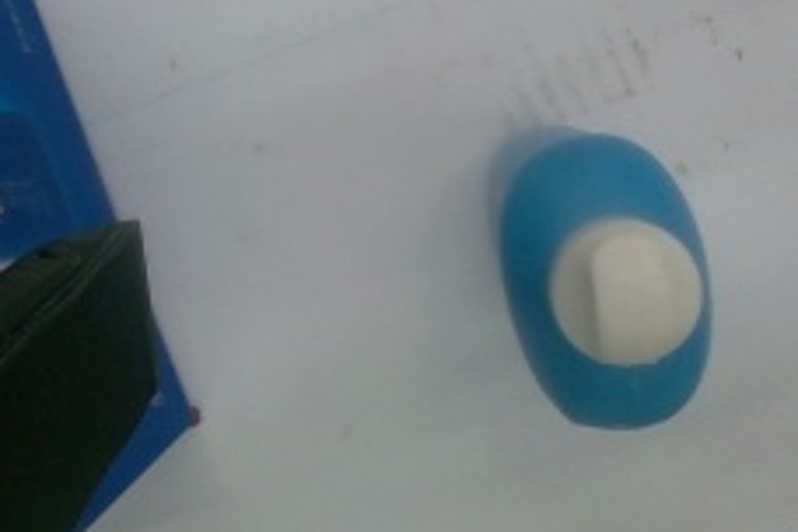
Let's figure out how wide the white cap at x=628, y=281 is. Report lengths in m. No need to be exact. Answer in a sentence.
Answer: A gripper closing on the white cap at x=628, y=281 needs an opening of about 0.03 m.
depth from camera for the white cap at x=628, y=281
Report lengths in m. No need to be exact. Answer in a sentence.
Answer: Along the camera's viewing axis, the white cap at x=628, y=281 is 0.17 m out.
